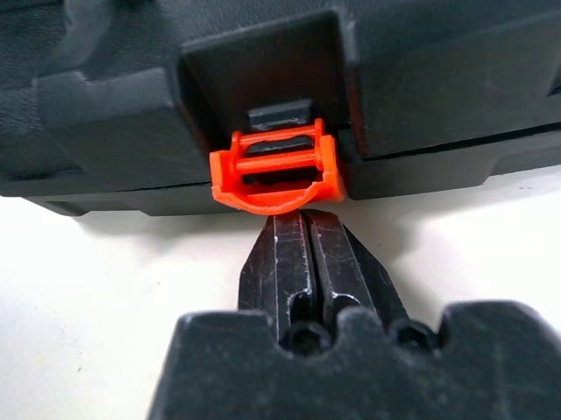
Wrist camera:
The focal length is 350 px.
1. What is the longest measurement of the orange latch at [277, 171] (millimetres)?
27 millimetres
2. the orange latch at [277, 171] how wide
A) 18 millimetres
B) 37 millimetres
A)
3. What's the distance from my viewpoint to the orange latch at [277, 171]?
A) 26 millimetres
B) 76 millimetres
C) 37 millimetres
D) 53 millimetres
B)
